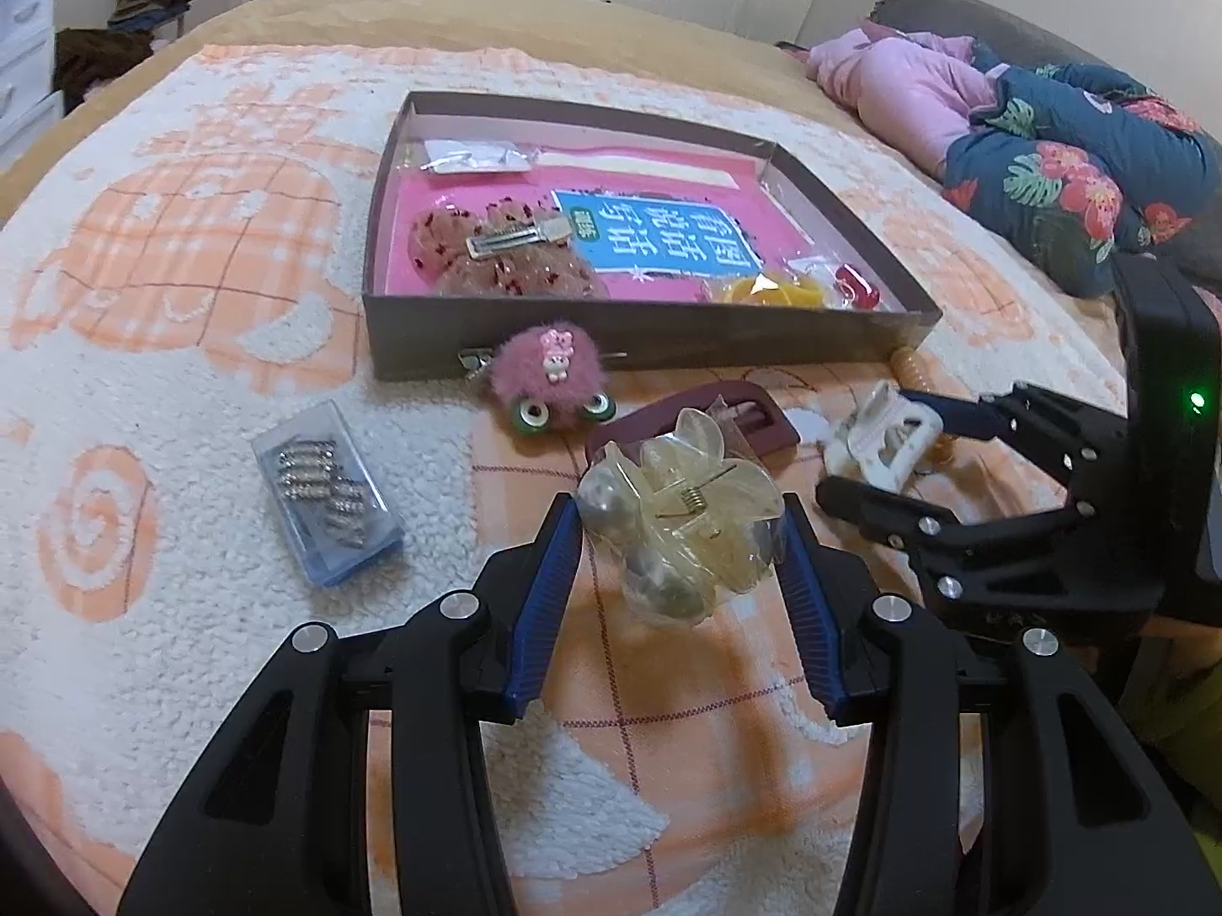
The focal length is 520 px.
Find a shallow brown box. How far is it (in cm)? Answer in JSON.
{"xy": [418, 336], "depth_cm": 16.3}
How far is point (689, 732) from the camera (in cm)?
11.9
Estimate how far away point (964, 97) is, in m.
0.759
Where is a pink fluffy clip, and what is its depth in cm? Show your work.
Position in the image: (549, 381)
Edges: (496, 396), (600, 364)
Size in the image = sqrt((600 - 496)**2 + (396 - 364)**2) = 109 px
Real size ~ 3.7 cm
Distance from the camera = focal length * real size / size in the image = 520 * 3.7 / 109 = 17.7 cm
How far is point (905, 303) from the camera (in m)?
0.306
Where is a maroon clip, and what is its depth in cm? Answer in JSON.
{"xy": [760, 419], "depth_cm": 20.0}
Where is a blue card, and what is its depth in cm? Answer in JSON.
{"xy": [620, 233], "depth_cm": 28.4}
